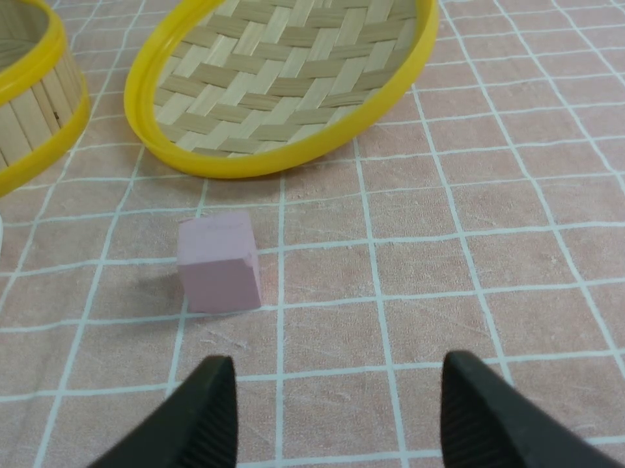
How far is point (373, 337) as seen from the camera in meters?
0.271

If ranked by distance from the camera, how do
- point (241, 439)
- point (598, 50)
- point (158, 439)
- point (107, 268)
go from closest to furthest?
point (158, 439) → point (241, 439) → point (107, 268) → point (598, 50)

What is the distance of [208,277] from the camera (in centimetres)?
27.4

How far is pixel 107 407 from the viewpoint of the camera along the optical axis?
0.254 m

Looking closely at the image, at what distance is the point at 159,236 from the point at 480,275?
0.581ft

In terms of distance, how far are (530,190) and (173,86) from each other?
26.4 centimetres

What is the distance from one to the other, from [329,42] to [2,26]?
27.4 cm

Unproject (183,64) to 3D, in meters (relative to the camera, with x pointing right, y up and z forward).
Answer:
(-0.098, 0.129, 0.453)

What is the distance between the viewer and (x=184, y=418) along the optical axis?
3.49 inches

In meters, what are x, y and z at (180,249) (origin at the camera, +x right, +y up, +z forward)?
(-0.062, -0.007, 0.276)

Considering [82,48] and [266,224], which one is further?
[82,48]

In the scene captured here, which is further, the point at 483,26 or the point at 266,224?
the point at 483,26

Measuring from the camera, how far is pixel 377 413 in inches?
9.52

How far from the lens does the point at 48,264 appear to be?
0.326m

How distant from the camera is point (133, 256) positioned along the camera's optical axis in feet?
1.068

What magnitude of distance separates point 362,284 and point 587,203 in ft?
0.453

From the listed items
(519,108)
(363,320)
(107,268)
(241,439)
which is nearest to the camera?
(241,439)

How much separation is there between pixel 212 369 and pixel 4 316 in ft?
0.780

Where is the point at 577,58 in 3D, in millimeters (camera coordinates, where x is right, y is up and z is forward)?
(203, 135, 456)

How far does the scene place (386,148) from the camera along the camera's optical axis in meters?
0.385

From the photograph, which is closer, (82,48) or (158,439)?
(158,439)

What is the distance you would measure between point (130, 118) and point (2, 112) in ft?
0.256

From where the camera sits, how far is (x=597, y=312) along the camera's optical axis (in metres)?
0.272
